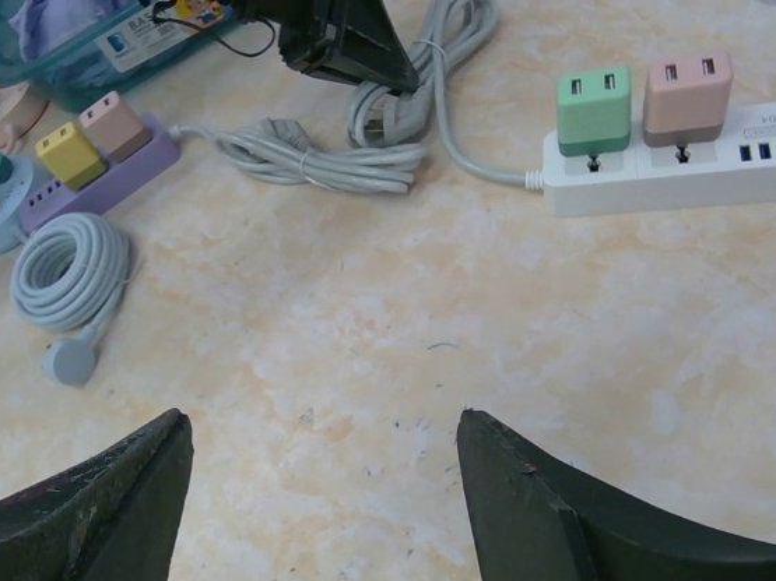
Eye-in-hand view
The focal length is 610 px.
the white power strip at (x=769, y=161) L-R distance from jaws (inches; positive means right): 9.6
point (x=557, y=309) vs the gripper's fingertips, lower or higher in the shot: higher
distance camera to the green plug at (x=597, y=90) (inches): 13.7
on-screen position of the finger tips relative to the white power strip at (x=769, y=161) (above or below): below
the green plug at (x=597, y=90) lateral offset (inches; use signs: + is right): 6.0
